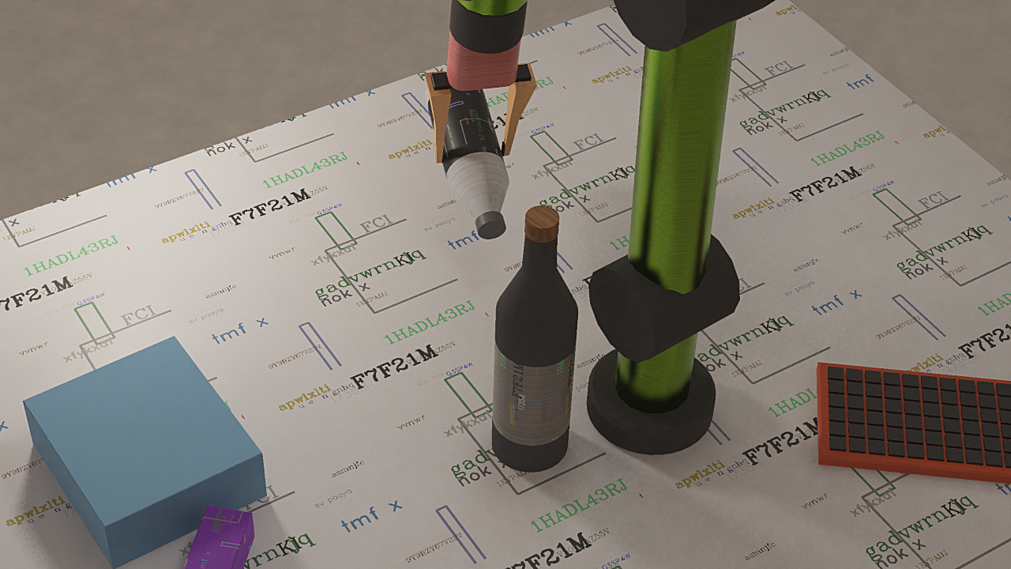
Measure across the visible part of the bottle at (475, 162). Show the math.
Actual size ≈ 6.1 cm
Endpoints: (445, 171), (501, 155)
Size in the image = √((501 - 445)² + (171 - 155)²) = 58 px
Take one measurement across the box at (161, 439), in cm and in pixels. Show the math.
Actual size ≈ 17.1 cm
Endpoints: (61, 488), (228, 408)
Size in the image = √((228 - 61)² + (488 - 408)²) = 185 px
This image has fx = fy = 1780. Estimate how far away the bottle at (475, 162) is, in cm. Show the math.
Distance = focal length · actual size / size in the image = 1780 · 6.1 / 58 = 187.2 cm
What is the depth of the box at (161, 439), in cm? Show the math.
Distance = focal length · actual size / size in the image = 1780 · 17.1 / 185 = 164.5 cm
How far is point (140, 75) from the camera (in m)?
3.315
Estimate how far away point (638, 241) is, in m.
1.611
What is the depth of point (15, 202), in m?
3.053
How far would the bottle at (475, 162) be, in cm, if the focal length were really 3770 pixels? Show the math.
Distance = focal length · actual size / size in the image = 3770 · 6.1 / 58 = 396.5 cm
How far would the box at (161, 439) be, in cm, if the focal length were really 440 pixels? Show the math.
Distance = focal length · actual size / size in the image = 440 · 17.1 / 185 = 40.7 cm
